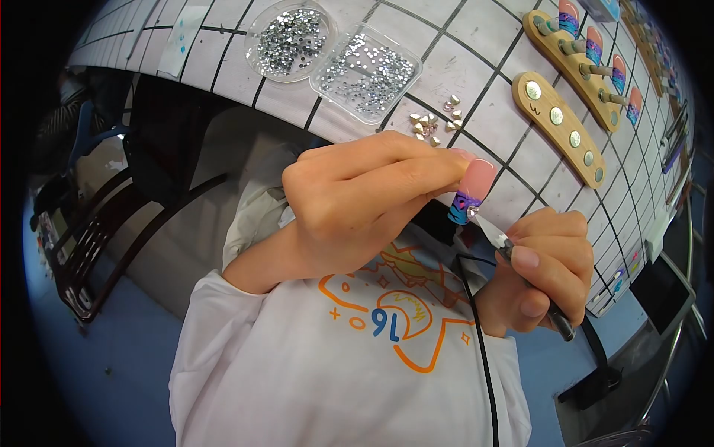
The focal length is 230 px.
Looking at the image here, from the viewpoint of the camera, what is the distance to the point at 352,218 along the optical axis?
3.24 inches

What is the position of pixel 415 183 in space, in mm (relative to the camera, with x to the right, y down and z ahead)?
(15, -18, 83)

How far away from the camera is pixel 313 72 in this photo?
0.098 m

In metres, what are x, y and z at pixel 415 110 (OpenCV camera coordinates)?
(0.023, -0.066, 0.112)

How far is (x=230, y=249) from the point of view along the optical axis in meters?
0.297

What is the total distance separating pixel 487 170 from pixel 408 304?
0.178 meters

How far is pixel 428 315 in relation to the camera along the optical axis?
22.3cm

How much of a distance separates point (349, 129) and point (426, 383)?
0.640 feet

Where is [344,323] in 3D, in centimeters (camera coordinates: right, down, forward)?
(-2.5, 7.9, 18.3)

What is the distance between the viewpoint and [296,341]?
0.160 metres

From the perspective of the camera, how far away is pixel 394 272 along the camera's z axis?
269 mm

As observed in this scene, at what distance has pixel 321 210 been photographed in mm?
80

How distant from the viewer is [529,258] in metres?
0.072

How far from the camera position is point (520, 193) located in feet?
0.435
